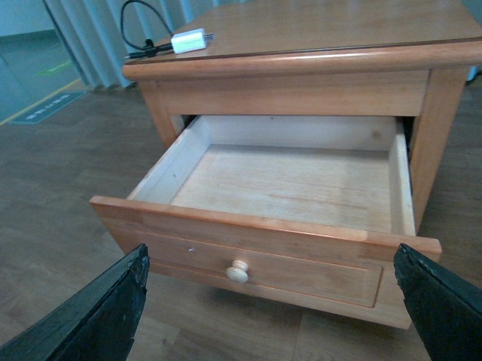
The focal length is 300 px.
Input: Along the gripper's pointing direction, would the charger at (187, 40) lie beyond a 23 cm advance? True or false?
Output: True.
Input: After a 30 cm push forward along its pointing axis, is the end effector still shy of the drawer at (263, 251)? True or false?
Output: False.
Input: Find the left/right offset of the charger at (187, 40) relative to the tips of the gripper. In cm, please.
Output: 8.9 cm left.
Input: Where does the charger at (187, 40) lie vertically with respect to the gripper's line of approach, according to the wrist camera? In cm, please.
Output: 3.2 cm up.
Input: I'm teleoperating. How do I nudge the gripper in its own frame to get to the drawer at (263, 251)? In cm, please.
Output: 1.4 cm right, then 14.9 cm down, then 16.1 cm forward.
